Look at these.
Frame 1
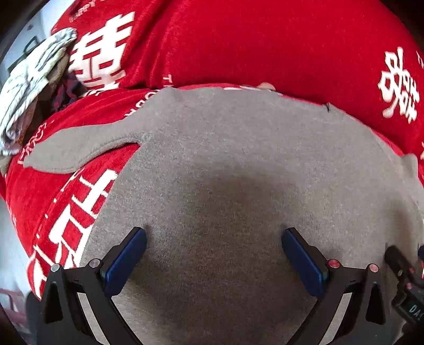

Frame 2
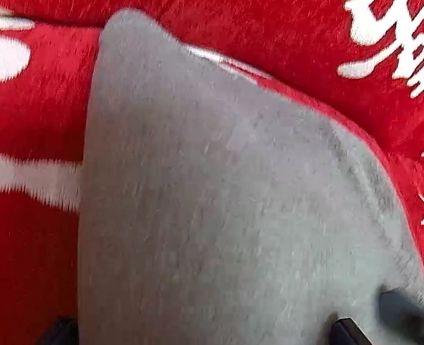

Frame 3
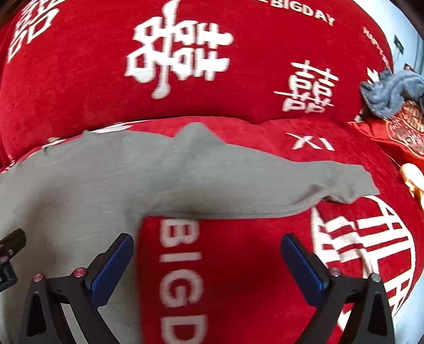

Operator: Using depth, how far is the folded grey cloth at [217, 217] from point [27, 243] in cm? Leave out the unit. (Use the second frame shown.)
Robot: 8.1
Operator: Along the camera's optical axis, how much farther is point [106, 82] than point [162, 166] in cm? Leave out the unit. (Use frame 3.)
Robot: 4.3
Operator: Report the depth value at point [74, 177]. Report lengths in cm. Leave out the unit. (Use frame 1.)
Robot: 15.3
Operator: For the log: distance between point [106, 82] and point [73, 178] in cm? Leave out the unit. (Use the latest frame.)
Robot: 18.9
